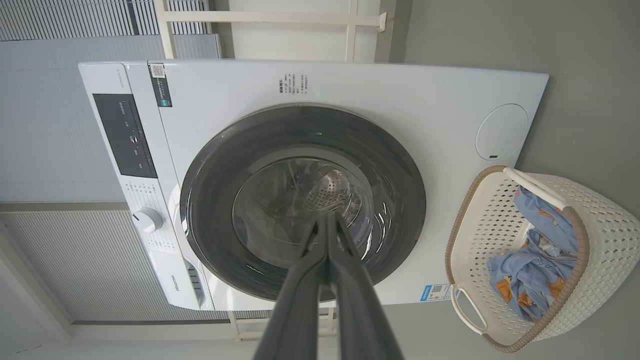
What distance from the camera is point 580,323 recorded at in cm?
36.7

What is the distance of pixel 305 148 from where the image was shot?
0.406 m

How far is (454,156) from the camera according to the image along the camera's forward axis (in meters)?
0.458

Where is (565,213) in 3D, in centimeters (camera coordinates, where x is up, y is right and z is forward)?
(-4.0, 29.5, 28.4)

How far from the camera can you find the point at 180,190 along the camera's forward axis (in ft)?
1.510

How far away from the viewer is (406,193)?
17.31 inches

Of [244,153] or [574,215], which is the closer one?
[574,215]

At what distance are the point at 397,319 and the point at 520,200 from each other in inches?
38.44

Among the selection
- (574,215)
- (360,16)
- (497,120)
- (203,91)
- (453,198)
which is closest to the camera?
(574,215)

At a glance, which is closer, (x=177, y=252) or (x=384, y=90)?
(x=384, y=90)

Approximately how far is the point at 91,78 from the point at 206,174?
0.232m

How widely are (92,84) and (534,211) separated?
28.48 inches

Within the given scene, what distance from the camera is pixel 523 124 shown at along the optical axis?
17.28 inches

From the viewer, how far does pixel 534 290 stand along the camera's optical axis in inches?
15.86

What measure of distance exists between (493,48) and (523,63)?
0.106m

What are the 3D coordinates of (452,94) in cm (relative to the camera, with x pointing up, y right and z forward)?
(14.0, 21.9, 40.3)

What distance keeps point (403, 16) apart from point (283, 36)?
50.9 centimetres

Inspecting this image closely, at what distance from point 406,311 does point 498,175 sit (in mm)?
859

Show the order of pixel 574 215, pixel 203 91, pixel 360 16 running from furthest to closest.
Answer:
pixel 360 16 → pixel 203 91 → pixel 574 215

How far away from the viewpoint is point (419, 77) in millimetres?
387

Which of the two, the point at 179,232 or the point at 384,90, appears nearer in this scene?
the point at 384,90

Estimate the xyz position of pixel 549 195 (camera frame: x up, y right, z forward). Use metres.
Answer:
(-0.021, 0.298, 0.310)

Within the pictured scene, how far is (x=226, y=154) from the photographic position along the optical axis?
38.8cm
